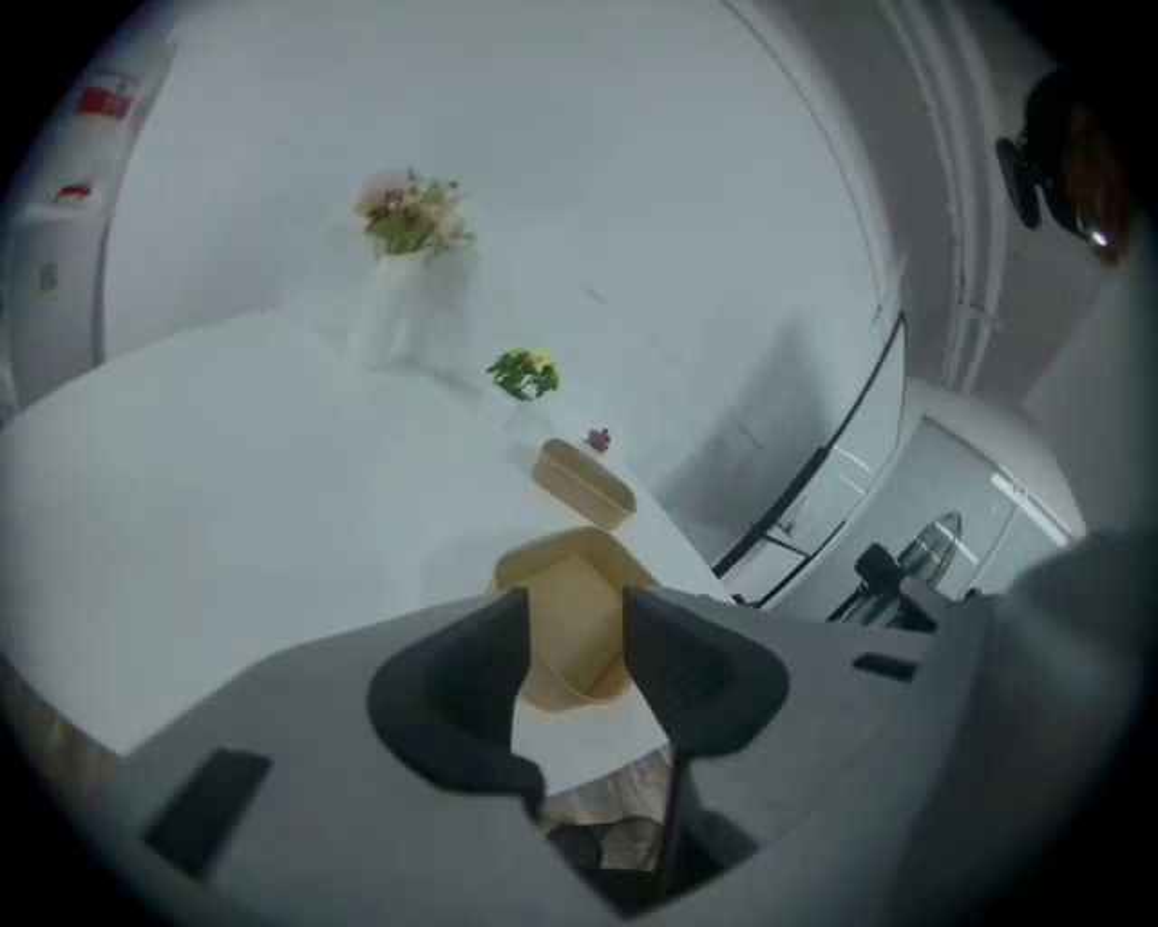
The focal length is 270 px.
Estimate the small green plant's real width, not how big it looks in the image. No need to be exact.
4 in
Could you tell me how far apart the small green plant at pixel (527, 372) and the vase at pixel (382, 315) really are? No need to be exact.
10 in
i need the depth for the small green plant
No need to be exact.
17 in
